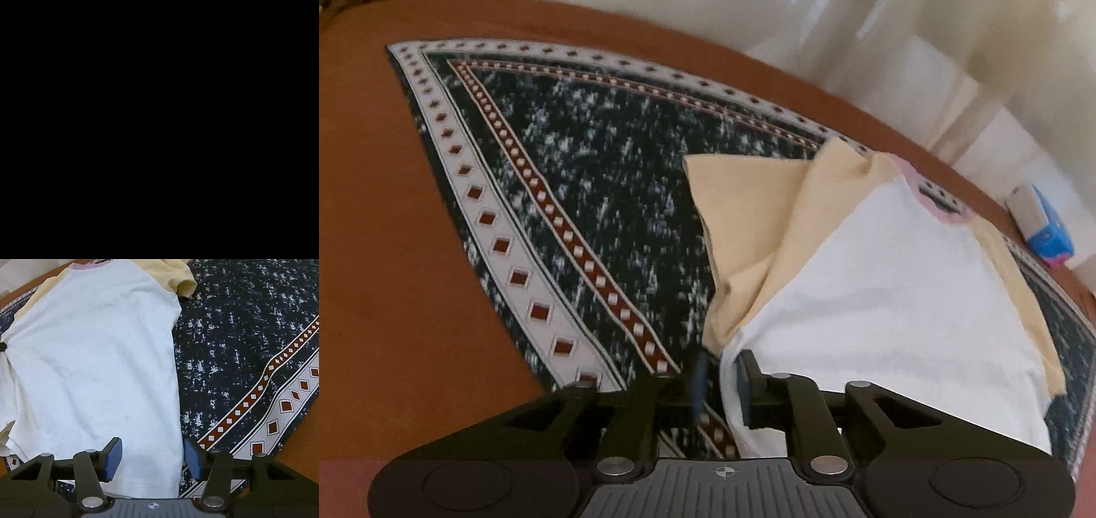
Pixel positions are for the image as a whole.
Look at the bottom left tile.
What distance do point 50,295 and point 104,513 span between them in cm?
40.1

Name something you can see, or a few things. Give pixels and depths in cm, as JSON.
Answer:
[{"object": "shirt", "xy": [96, 357], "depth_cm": 23.0}]

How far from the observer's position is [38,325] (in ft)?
0.932

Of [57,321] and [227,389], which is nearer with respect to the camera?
[227,389]

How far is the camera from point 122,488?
0.149m

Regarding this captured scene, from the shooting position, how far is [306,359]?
0.167 m

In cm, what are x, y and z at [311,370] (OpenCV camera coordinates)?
(14.7, -1.9, 16.1)

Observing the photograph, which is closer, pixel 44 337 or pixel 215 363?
pixel 215 363

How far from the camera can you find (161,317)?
0.758 feet

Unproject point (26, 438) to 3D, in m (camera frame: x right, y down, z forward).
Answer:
(-0.133, 0.050, 0.173)

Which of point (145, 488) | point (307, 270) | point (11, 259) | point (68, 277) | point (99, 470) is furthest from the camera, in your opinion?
point (11, 259)

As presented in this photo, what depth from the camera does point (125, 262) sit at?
304 mm

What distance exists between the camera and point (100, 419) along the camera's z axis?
0.194 meters

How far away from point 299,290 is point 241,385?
0.173 metres

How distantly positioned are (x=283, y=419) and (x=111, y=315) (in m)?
0.230

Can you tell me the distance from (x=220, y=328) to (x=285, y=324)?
0.075 meters

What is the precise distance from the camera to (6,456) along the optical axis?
21.5 cm

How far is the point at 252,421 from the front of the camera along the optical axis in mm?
160
